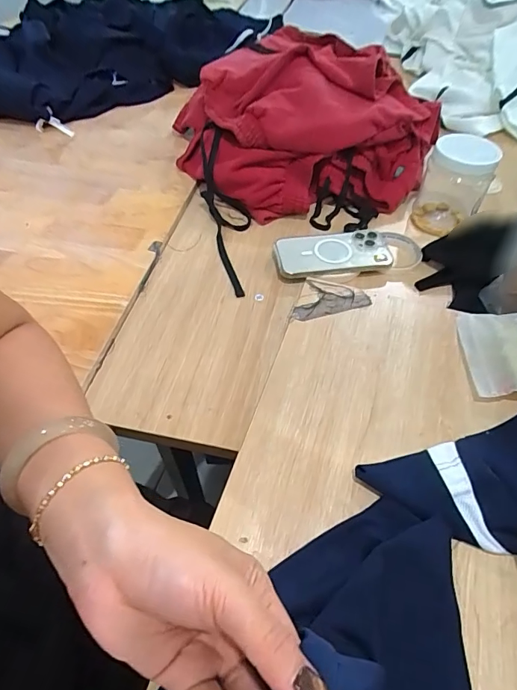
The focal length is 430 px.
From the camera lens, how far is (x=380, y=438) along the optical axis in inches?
16.24

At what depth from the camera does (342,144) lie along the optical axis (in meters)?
0.65

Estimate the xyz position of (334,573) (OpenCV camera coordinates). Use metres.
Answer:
(0.058, 0.173, 0.325)

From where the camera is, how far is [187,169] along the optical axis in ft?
2.50

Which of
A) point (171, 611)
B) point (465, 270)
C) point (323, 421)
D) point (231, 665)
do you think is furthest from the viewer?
point (465, 270)

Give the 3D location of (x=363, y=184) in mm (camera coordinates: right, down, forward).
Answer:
(174, -266, 707)

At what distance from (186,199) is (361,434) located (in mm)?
513

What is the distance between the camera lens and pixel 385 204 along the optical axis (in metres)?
0.70

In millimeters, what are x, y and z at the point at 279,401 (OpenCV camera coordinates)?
(21, 57, 435)

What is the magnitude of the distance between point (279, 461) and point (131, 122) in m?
0.80

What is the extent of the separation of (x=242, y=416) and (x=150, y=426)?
10.0cm

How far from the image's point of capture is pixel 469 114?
0.87m

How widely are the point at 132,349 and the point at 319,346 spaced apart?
0.23 metres

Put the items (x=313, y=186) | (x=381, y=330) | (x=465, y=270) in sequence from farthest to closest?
(x=313, y=186) → (x=465, y=270) → (x=381, y=330)

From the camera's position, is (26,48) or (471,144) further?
(26,48)

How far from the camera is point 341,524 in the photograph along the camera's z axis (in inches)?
14.12

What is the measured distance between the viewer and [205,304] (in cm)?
57.1

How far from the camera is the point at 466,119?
0.88m

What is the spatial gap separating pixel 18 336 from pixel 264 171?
0.46 m

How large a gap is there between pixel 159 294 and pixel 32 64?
0.73m

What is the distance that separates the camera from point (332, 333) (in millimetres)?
495

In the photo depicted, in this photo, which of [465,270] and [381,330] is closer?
[381,330]

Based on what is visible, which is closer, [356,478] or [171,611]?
[171,611]
